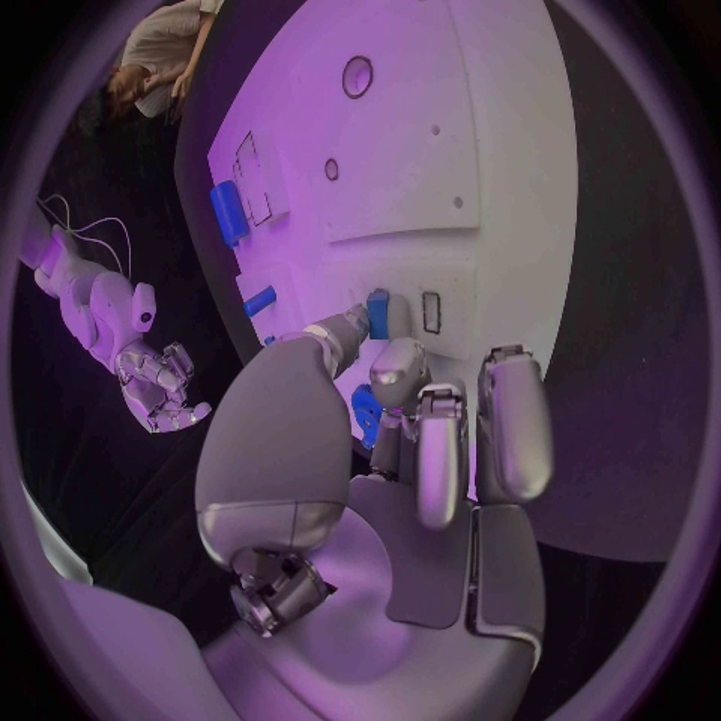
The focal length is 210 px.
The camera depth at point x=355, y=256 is 14.2 cm.
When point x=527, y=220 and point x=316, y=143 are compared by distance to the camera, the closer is point x=527, y=220.
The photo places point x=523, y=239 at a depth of 7.7 cm.
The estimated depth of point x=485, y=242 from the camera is 9.0 cm.
